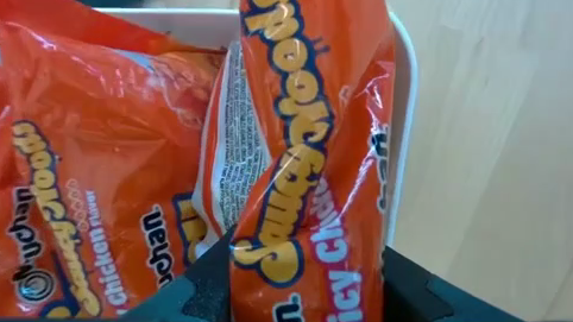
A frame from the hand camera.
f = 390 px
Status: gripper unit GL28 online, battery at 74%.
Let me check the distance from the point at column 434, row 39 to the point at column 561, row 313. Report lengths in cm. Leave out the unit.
13.3
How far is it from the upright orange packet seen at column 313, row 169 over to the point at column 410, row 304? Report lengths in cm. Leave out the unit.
2.8
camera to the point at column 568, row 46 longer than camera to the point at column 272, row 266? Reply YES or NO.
YES
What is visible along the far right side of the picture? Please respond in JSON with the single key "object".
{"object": "pale, wood-like surface"}
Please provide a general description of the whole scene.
Several shiny orange packets with yellow, white and dark lettering are gathered in and over a white container. The container rests on a pale, wood-like surface. Dark gripper fingers are visible at the bottom edge, on either side of the packet in front.
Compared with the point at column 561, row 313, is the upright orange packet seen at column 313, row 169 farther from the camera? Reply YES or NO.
NO
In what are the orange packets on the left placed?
In a white container
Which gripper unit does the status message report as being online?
The status message reports that gripper unit GL28 is online.
